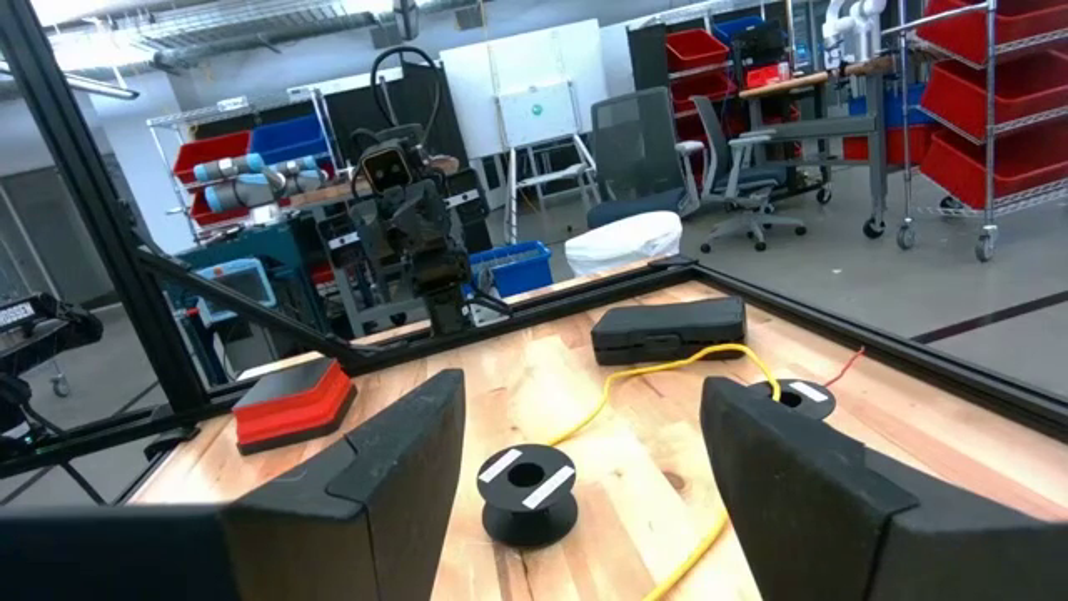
### In the real world, how wide is the small round black plastic reel seen at (528,473)?
5.9 cm

### Where along the depth axis is the small round black plastic reel seen at (528,473), counting from the camera?
37.9 cm

